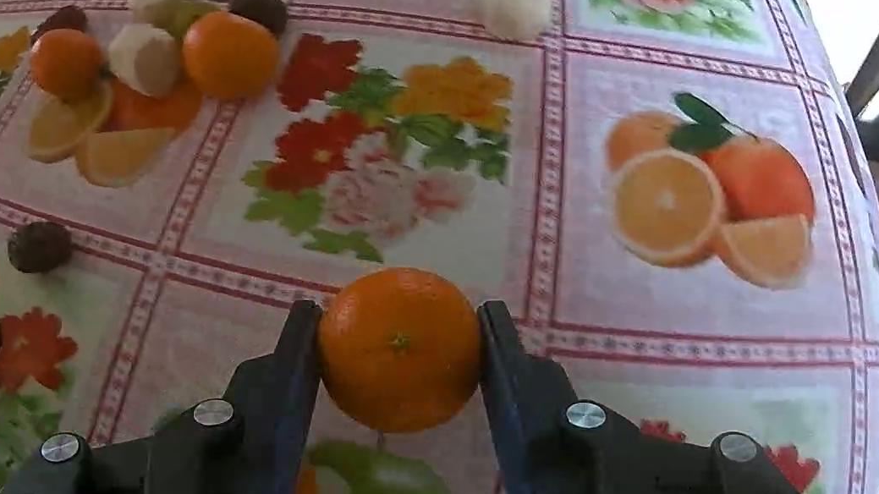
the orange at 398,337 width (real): 3.3 centimeters.
